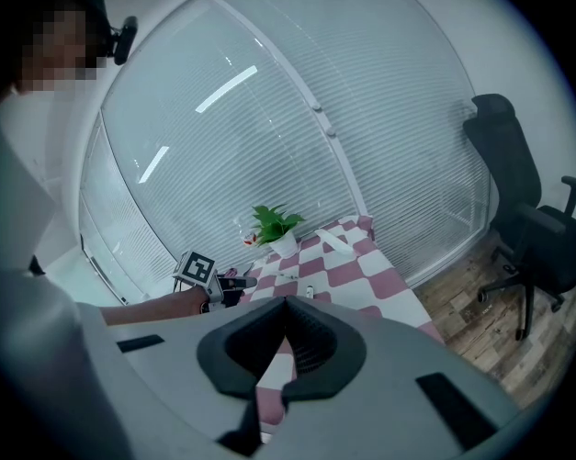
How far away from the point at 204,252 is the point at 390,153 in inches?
42.03

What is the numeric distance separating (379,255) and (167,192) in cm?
95.8

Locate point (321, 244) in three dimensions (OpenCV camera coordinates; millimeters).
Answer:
(123, 54, 490)

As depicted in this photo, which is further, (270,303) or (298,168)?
(298,168)

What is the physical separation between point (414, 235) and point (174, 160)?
1.314 meters

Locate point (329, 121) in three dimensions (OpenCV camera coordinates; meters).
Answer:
(0.158, -0.412, 0.432)

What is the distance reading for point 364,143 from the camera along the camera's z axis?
1.497 ft

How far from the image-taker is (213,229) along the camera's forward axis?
66.4cm

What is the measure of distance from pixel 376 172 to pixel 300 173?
323mm

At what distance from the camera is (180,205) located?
2.027 ft

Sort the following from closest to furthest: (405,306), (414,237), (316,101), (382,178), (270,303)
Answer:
(270,303) < (405,306) < (316,101) < (382,178) < (414,237)

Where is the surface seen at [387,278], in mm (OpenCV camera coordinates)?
(207, 103, 245)

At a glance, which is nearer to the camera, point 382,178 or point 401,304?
point 401,304

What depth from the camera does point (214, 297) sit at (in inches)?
9.69

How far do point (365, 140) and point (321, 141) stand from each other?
181mm

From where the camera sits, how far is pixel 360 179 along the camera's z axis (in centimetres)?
51.7

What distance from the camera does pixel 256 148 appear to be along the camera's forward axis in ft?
1.641

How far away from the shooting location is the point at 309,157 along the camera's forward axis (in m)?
0.508

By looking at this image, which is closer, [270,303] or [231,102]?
[270,303]

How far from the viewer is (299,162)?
1.704ft

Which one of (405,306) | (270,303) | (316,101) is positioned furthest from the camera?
(316,101)

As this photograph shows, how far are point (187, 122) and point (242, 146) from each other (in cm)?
30.7

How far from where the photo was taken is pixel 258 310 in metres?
0.082
